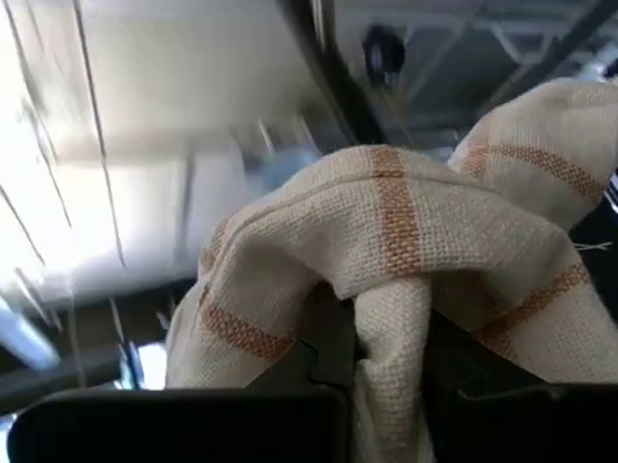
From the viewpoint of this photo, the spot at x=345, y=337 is seventy-five millimetres away.
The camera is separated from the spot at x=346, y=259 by eighty-five millimetres.
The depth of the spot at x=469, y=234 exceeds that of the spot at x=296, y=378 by twenty-three millimetres.
